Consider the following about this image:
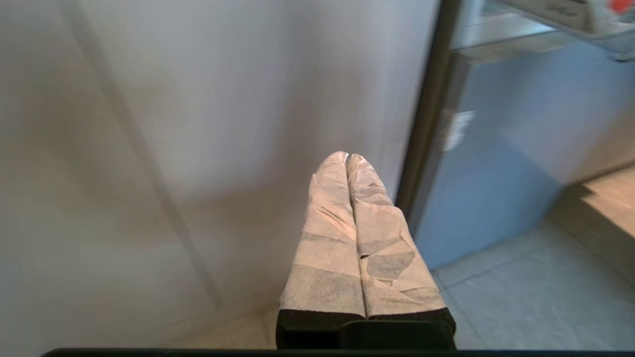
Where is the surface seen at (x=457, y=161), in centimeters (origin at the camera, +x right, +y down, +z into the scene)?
(31.6, -4.4, 72.5)

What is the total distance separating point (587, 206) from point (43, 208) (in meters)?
1.752

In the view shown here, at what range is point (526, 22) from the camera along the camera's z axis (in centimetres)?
62.2

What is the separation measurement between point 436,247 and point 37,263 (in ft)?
3.166

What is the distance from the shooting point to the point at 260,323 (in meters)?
1.023

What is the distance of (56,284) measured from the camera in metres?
0.595

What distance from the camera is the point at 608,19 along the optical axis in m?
0.433

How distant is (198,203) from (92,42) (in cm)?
31.2

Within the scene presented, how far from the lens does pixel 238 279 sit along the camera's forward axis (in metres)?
0.847

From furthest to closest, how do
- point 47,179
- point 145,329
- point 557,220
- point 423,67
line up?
point 557,220, point 145,329, point 423,67, point 47,179

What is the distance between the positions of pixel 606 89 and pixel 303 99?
2.485 feet

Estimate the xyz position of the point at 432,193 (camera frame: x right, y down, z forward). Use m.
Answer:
(0.283, 0.029, 0.782)

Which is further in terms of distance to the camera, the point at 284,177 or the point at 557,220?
the point at 557,220

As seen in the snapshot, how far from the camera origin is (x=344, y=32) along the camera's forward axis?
496 mm

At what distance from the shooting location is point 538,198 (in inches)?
41.74

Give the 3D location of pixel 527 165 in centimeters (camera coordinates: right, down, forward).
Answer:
(57.3, -4.2, 87.4)

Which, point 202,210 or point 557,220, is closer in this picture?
point 202,210

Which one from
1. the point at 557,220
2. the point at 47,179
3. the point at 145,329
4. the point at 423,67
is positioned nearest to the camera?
the point at 47,179

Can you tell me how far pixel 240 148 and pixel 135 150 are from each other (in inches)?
6.29

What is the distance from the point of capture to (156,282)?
2.340ft

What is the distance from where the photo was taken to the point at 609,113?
86.7cm

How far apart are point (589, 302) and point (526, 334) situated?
0.896 feet

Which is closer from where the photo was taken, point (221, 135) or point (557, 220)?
point (221, 135)
